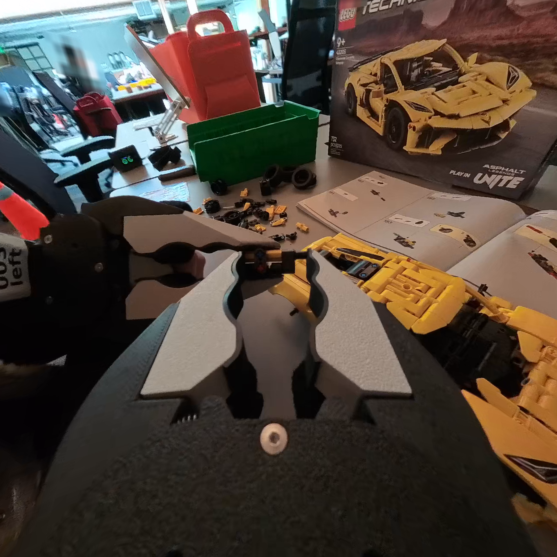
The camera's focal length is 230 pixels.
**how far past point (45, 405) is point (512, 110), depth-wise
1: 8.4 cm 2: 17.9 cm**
1

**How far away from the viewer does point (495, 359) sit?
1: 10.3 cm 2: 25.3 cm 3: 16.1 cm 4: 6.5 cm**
3

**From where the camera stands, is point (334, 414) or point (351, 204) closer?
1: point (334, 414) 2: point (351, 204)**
1

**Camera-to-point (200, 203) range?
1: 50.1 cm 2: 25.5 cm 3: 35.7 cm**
1

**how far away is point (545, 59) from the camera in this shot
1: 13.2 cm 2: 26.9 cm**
2

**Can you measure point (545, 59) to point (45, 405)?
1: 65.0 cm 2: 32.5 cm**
1

